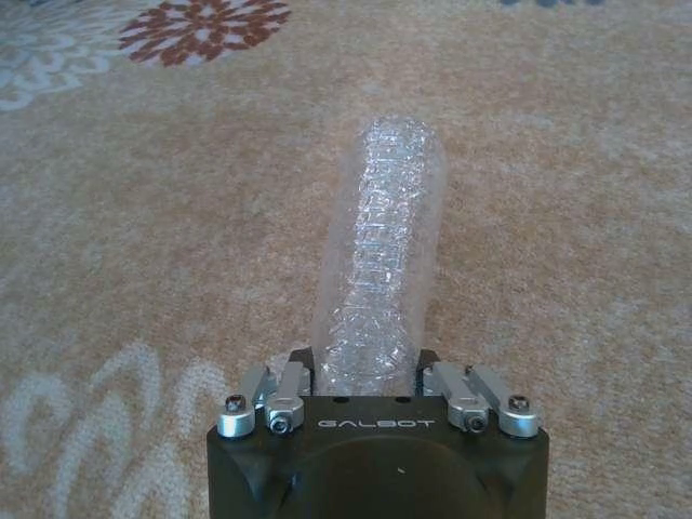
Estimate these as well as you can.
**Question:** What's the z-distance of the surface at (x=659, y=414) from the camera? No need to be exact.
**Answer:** About 18 cm.

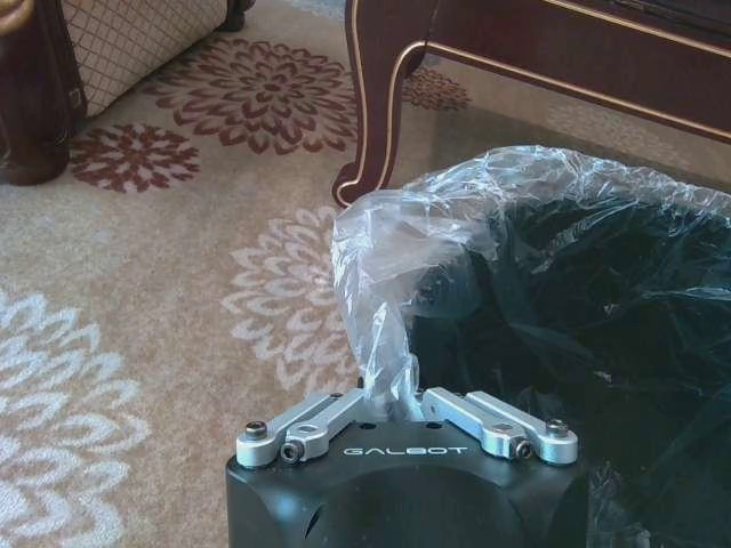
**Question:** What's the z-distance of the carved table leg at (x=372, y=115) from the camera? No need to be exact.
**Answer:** About 72 cm.

